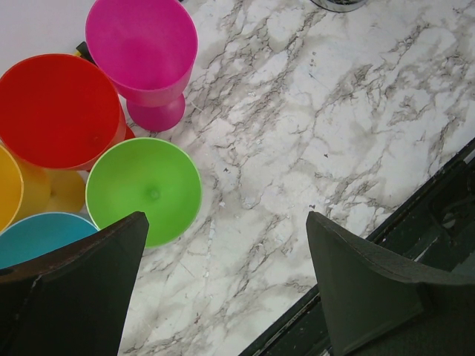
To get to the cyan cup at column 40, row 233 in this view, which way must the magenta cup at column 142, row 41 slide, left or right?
Left
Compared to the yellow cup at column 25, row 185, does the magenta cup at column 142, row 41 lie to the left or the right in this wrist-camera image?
Right
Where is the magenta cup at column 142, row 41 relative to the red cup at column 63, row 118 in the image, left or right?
Right
